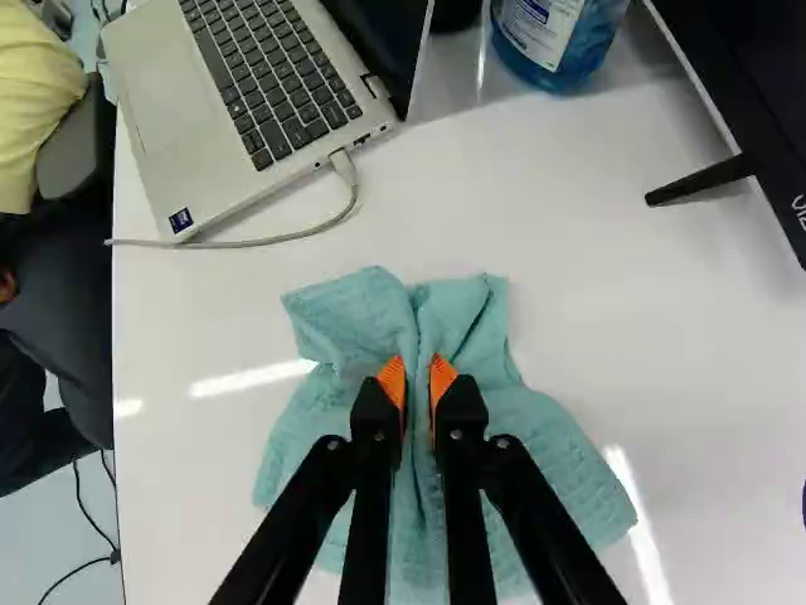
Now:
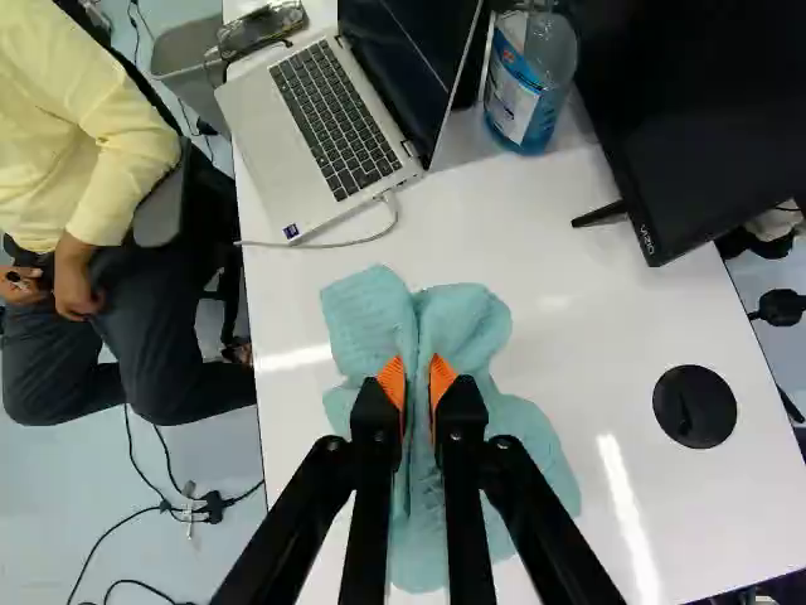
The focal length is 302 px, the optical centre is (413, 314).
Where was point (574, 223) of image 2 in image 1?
[651, 199]
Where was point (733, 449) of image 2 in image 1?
out of view
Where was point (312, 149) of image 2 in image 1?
[224, 93]
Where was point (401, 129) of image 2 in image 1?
[361, 58]
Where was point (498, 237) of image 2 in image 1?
[523, 224]
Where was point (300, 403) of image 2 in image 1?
[185, 522]
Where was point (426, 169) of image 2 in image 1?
[401, 118]
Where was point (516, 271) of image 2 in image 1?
[559, 281]
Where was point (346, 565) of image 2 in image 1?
on the gripper
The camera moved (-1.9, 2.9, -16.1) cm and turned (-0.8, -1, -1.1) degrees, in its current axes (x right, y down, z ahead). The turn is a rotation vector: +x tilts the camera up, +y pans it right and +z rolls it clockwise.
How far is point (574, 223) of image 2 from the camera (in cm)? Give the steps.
In image 1: (651, 199)
Lens distortion: small
Corrected for the turn = (651, 199) rotated by (0.8, 1, 1.1) degrees = (663, 197)
Disparity in x = 663 − 574 = 89 px
Pixels from centre = 663 − 413 = 250 px
Depth = (focal length × move right − pixels from centre × move ahead) / disparity = (302 × (-1.9) − 250 × (-16.1)) / 89 = (-573.8 − (-4025)) / 89 = 3451.2 / 89 = 38.8 cm
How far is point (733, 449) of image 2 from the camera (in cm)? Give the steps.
In image 1: out of view, so can't triangulate
Depth by eye ≈ 31.6 cm
